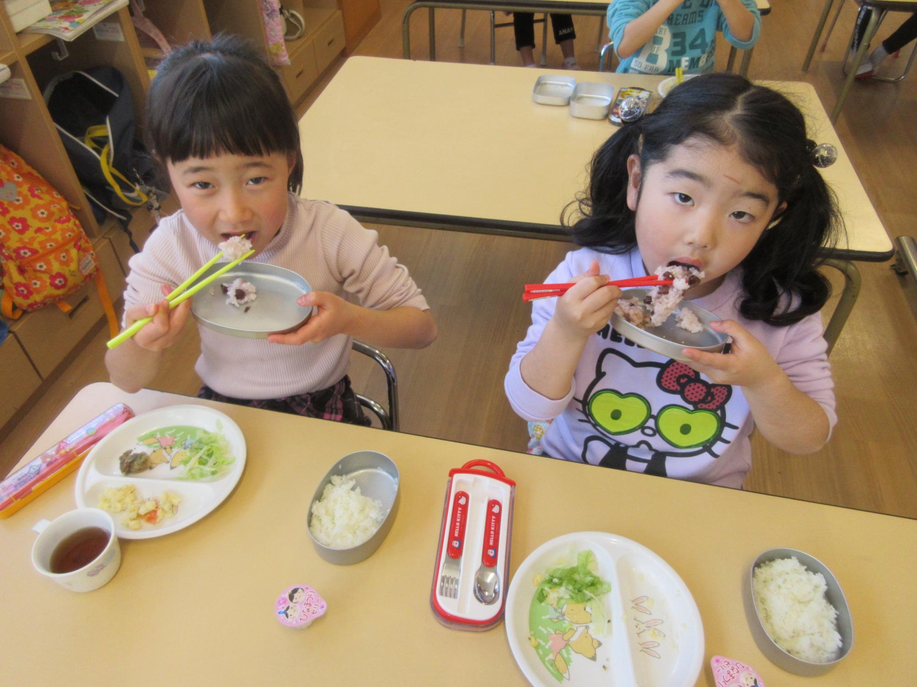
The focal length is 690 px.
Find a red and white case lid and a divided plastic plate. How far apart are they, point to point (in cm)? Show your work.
Red and white case lid: pixel (474, 544), depth: about 65.6 cm
Divided plastic plate: pixel (162, 472), depth: about 72.0 cm
Gap in the image plane: about 32.9 cm
Depth gap = 72.0 - 65.6 = 6.4 cm
Total distance = sqrt(gap in the image plane^2 + depth gap^2) = sqrt(32.9^2 + 6.4^2) = 33.5 cm
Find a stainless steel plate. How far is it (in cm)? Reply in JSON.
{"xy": [259, 309], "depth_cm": 75.9}
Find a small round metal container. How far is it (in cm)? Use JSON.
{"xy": [830, 595], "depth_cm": 62.2}
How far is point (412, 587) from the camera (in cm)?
63.2
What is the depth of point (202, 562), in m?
0.649
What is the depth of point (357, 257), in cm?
88.5
